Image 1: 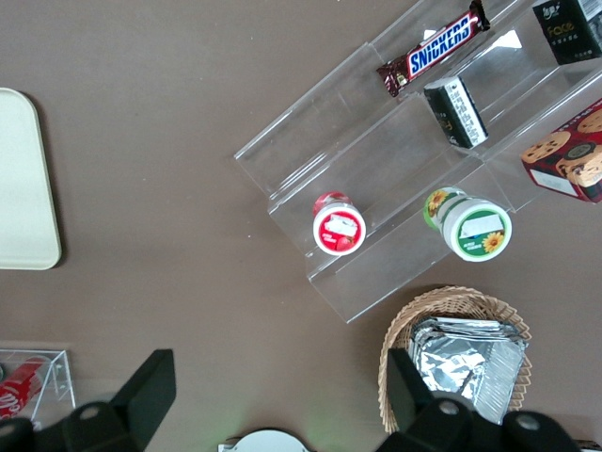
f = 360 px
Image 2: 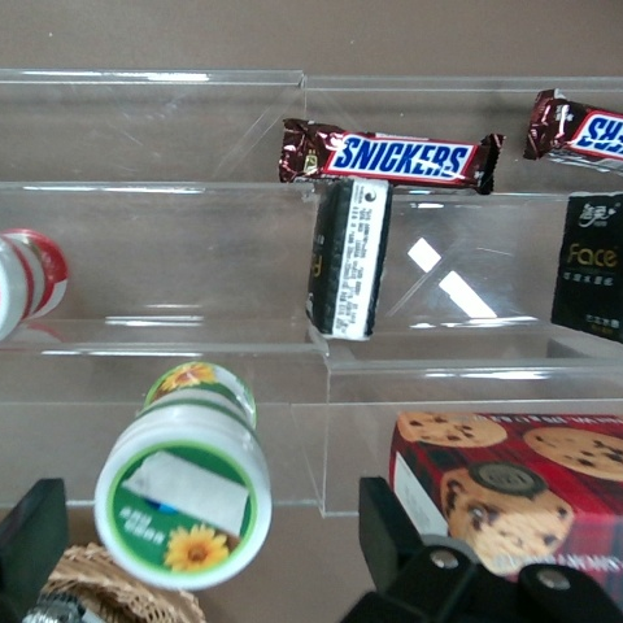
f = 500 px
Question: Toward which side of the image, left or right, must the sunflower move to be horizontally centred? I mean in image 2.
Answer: right

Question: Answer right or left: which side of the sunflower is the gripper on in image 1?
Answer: left

